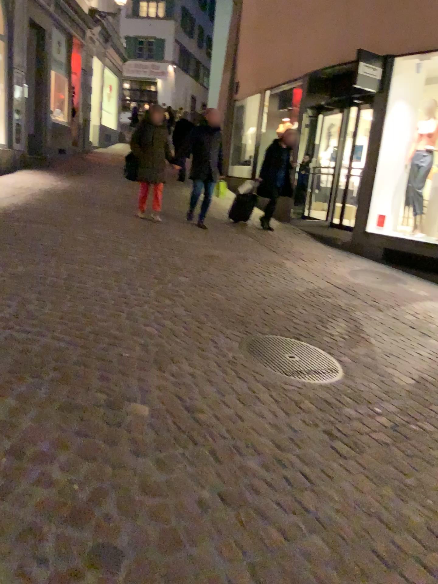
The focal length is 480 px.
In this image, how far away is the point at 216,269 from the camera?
499 centimetres

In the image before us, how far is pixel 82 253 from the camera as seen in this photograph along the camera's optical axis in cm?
457

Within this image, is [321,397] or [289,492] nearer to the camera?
[289,492]

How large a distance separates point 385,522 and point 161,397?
112cm

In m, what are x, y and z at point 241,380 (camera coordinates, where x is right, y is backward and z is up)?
(0.14, -2.76, -0.55)

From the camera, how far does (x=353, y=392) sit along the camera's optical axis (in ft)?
9.63

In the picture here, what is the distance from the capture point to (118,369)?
2.56m

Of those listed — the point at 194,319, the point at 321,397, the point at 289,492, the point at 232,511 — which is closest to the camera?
the point at 232,511

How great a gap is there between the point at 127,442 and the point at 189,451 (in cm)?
26

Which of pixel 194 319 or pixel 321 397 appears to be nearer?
pixel 321 397

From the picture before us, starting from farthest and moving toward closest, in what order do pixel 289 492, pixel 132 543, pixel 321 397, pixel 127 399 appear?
pixel 321 397, pixel 127 399, pixel 289 492, pixel 132 543

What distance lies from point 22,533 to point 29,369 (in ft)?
3.42

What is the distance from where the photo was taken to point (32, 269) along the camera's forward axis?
3.86m

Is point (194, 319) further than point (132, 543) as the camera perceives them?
Yes

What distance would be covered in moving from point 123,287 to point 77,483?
2.29m

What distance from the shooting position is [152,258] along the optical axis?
491 cm

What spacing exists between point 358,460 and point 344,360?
1.22 m

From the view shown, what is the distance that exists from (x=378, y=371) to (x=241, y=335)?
98cm

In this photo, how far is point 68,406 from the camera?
2143 millimetres

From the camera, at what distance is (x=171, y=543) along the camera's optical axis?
5.09 ft

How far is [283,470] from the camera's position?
205 centimetres

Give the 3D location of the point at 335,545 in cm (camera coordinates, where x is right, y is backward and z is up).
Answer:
(41, -170, -91)

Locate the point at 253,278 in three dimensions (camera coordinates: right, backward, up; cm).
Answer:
(36, -496, 7)
